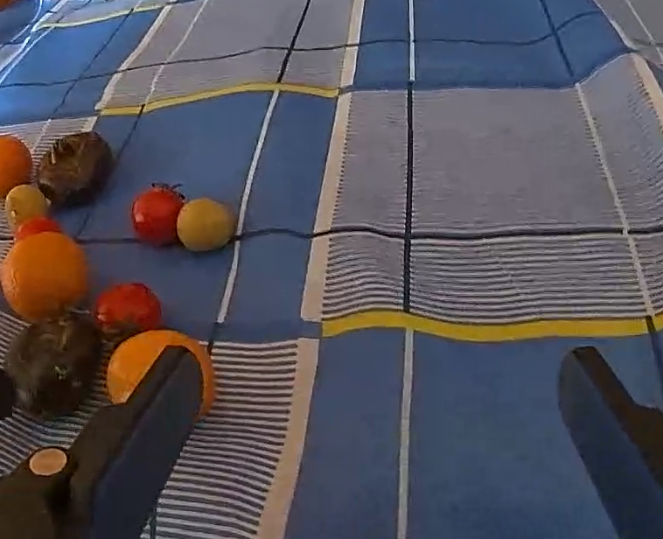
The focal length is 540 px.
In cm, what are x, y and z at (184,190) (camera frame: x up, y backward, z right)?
(3.9, -26.5, -7.5)

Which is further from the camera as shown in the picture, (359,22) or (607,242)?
(359,22)

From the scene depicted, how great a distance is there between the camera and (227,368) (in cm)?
19.8

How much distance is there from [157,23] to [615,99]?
1.166 feet

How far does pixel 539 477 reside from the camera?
149mm

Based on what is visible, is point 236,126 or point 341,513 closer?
point 341,513

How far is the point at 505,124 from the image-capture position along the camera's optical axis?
0.26 metres

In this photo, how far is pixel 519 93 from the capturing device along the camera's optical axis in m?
0.27

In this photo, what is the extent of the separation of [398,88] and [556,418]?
0.655 feet

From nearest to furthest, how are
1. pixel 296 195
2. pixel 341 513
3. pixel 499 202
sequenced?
pixel 341 513
pixel 499 202
pixel 296 195

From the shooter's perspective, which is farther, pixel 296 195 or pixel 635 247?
pixel 296 195

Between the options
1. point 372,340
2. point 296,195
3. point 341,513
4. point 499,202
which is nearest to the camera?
point 341,513

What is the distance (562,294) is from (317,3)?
0.29 metres

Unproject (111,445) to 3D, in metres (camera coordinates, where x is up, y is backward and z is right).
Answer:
(-0.029, -0.079, -0.036)

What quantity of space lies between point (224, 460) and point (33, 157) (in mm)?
254

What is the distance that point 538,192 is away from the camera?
0.739ft

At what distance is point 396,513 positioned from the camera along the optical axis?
0.15 meters

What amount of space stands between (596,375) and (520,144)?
0.579ft

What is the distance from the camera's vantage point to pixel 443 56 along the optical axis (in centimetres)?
29.8

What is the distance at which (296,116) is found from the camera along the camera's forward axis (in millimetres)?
284

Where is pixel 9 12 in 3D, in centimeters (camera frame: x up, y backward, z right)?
(28.7, -50.4, -39.5)

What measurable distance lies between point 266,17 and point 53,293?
262 millimetres

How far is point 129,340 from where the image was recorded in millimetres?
182
